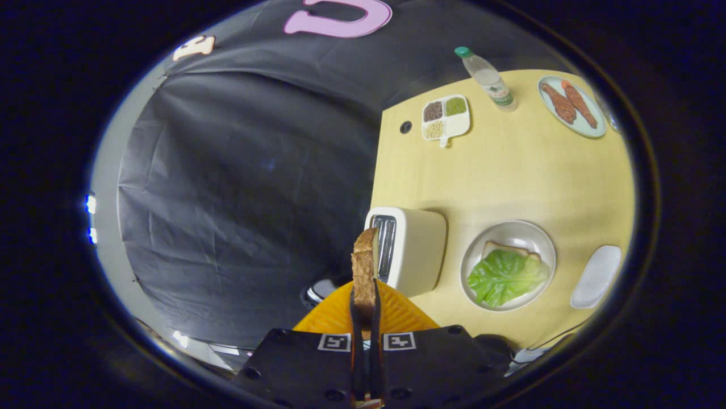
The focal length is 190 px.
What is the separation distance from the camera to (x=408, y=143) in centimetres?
57.7

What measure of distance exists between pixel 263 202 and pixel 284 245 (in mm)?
249

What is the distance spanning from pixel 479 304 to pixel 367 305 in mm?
349

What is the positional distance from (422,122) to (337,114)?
41.7cm

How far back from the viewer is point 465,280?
1.095 ft

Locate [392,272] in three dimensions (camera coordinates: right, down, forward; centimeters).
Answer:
(5.5, 14.7, 32.6)

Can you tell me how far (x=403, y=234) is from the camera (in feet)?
1.07

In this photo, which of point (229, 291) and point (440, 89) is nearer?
point (440, 89)

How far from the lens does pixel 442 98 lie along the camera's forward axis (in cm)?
44.9

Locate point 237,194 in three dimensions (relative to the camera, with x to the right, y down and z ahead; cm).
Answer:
(-51.9, -5.4, 64.3)

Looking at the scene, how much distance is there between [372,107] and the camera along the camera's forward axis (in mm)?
784

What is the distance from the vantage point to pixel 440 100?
45.4 centimetres

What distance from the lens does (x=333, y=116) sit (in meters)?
0.74

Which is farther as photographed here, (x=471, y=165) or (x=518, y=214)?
(x=471, y=165)

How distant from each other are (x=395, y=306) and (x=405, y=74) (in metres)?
0.78

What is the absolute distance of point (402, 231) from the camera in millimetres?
328

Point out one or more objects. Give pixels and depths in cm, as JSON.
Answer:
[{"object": "worktop", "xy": [511, 181], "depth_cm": 29.9}]

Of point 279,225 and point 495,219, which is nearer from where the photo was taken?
point 495,219
